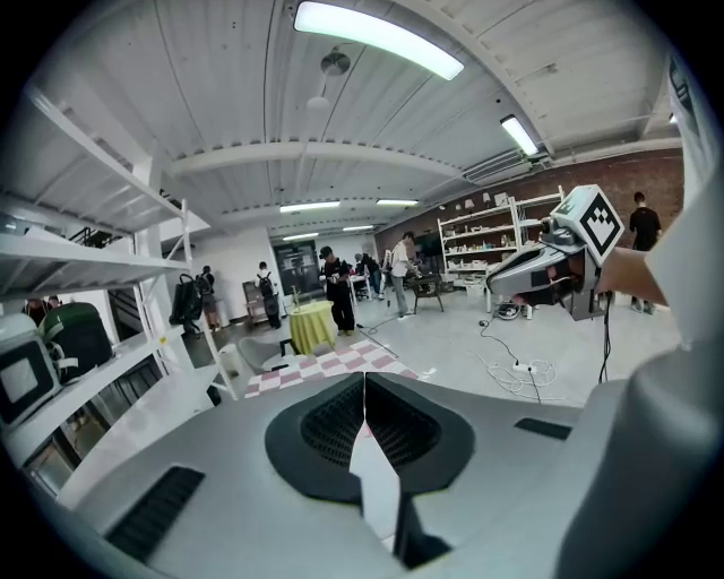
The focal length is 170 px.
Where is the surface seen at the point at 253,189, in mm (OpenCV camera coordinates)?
(-1989, -1784, 2535)

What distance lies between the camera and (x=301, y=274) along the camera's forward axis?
5277 mm

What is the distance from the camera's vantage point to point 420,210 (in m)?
5.10

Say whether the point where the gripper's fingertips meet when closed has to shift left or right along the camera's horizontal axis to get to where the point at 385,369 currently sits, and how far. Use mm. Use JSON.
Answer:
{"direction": "right", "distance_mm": 75}

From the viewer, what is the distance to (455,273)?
4.57 m

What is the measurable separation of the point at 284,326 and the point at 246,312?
1493mm

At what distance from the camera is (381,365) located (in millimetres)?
619

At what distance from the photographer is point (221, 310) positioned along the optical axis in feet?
11.96

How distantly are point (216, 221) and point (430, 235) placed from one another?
557.0 centimetres

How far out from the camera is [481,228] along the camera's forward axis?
3.31 metres

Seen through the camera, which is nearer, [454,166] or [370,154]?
[370,154]

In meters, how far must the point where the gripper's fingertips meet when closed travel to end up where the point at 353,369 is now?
0.59

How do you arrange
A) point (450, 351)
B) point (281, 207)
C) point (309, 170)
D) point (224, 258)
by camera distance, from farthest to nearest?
point (224, 258) > point (281, 207) > point (309, 170) > point (450, 351)

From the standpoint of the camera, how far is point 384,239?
572.9 cm

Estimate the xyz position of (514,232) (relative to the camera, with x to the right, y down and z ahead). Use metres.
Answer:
(3.200, -1.160, 2.808)

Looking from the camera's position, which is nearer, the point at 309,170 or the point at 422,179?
the point at 309,170

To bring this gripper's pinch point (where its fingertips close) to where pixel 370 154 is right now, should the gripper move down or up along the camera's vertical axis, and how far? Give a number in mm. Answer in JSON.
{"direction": "up", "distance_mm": 2045}

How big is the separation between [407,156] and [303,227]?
3695 millimetres

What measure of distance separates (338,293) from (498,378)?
2.30 meters

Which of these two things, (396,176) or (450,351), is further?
(396,176)

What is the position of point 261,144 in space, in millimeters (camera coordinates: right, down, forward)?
(-1233, -1746, 1519)

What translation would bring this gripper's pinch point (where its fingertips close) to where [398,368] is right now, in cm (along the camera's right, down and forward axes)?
(12.4, 24.8, 47.6)

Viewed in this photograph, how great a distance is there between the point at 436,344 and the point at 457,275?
3.20 meters

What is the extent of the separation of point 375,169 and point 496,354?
11.438 ft

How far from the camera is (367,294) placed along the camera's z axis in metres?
5.49

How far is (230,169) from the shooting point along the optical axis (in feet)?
5.82

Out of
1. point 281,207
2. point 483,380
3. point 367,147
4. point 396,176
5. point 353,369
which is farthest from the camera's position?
point 396,176
